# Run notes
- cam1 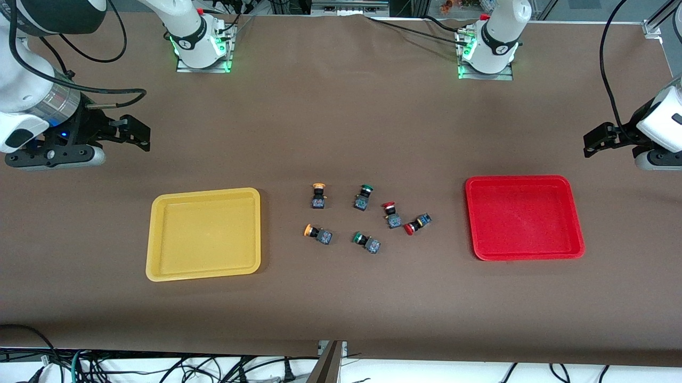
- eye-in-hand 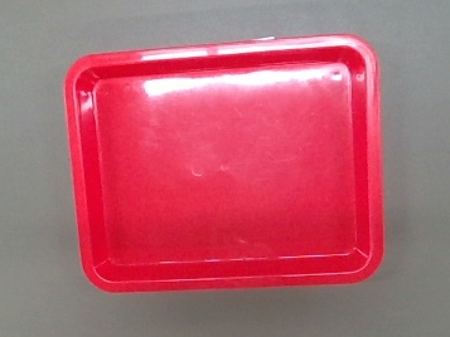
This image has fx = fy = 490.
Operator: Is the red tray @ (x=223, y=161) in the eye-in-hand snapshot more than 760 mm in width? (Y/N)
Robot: N
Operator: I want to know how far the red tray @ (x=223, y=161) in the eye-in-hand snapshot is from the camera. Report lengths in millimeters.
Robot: roughly 547 mm
